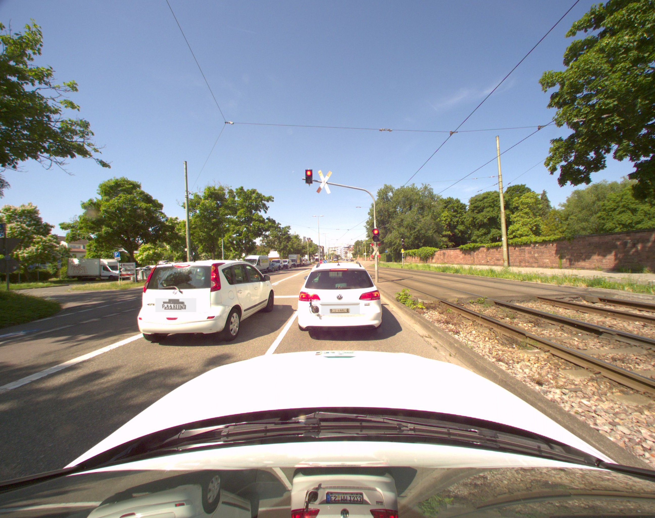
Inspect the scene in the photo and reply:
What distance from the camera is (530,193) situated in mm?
67418

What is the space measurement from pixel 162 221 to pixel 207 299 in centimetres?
2450

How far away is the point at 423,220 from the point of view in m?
51.8

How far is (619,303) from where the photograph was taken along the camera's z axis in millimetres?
6747

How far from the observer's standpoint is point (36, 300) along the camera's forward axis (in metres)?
9.87

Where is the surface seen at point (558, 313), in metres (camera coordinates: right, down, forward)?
(5.60, 1.37, 6.06)

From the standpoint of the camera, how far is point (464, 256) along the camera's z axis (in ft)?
90.9

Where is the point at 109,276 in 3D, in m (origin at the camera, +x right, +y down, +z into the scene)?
(-31.10, 2.56, 34.21)

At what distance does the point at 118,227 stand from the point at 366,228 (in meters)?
49.9

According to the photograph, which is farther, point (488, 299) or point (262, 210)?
point (262, 210)

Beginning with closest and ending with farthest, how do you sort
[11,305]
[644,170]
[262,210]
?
1. [11,305]
2. [644,170]
3. [262,210]

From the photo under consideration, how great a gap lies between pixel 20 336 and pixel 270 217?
33297 mm

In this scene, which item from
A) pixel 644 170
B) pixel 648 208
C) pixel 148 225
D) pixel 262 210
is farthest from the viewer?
pixel 648 208

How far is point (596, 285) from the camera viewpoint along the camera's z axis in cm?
841

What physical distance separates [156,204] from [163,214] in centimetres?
165

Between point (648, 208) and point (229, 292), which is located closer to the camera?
point (229, 292)

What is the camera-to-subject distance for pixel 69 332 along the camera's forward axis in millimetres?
5817

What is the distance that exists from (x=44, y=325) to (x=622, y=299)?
16515 millimetres

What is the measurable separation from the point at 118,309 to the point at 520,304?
13.9 metres

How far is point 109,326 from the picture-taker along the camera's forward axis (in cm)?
623

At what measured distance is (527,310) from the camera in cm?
615

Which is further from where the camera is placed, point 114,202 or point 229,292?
point 114,202

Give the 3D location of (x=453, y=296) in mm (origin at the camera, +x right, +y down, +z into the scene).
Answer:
(4022, 1279, 8095)
